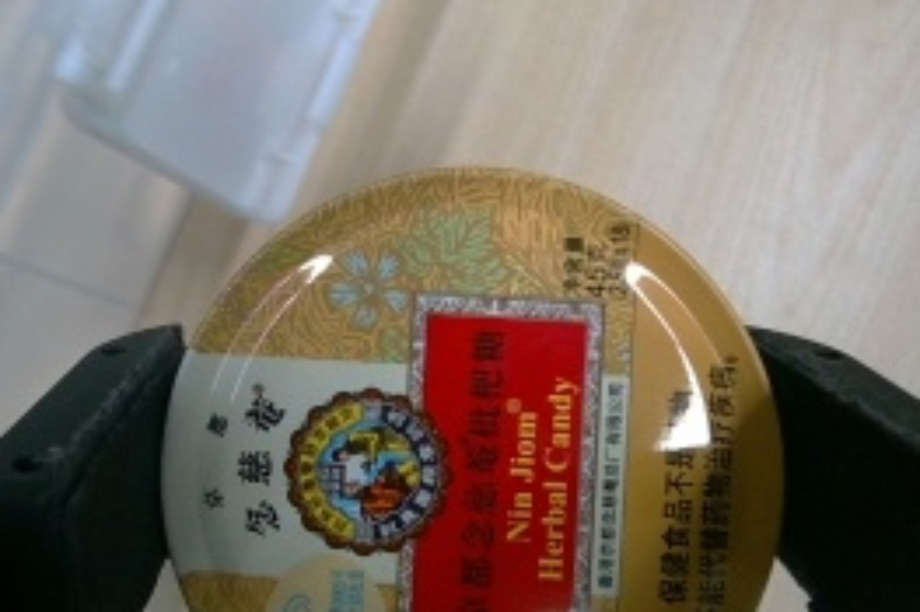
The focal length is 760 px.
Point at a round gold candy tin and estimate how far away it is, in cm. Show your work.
Location: (477, 463)
Endpoints: (166, 454), (778, 454)
Size in pixels = 778 − 166 = 612 px
True size ≈ 6.6 cm
Depth = focal length × true size ÷ size in pixels = 760 × 6.6 ÷ 612 = 8.2 cm
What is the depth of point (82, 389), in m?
0.080
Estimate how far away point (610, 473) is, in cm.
7.9
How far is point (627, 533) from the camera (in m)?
0.079
